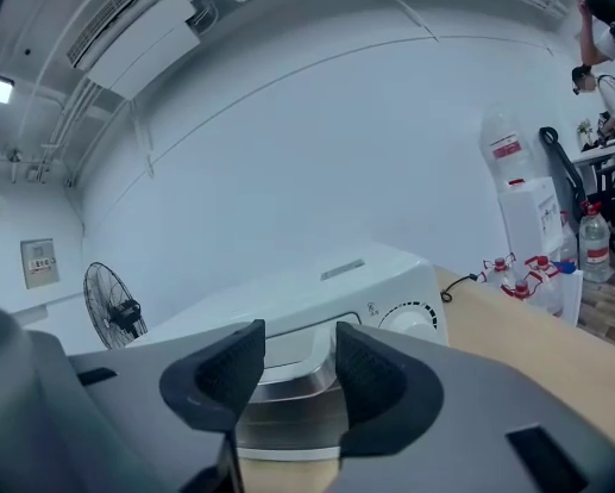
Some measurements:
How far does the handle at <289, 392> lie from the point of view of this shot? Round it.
The depth is 4 inches.
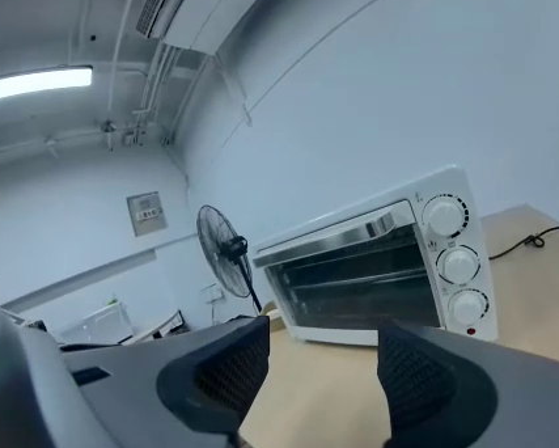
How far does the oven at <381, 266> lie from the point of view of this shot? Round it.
The depth is 11 inches.
